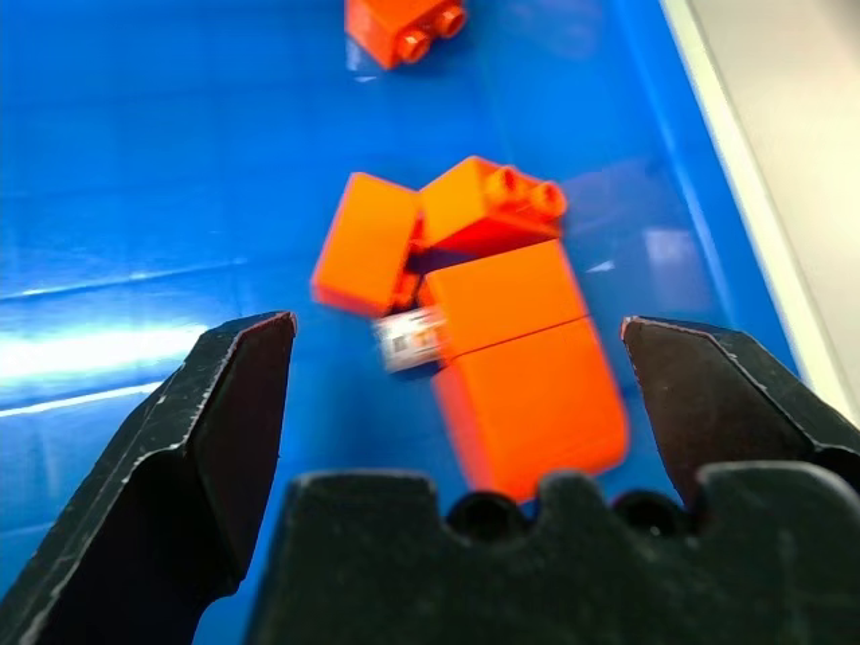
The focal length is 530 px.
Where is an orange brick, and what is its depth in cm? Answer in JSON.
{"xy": [356, 278], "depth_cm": 12.5}
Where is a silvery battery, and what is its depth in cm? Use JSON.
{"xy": [407, 336], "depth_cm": 12.3}
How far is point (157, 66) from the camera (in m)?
0.155
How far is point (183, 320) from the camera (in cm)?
13.4
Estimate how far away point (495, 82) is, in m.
0.163
